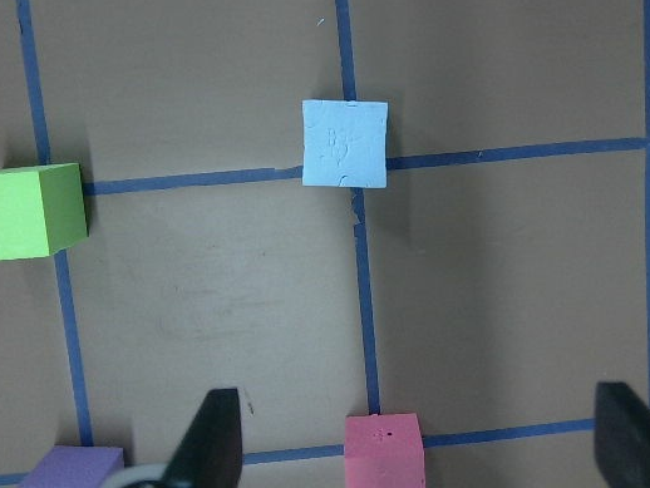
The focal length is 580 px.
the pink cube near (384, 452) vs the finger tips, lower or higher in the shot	lower
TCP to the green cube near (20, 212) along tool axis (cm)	24.4
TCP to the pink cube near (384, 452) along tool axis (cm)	26.4
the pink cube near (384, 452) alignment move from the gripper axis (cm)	0.2 left / 17.4 down
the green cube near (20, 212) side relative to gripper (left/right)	left
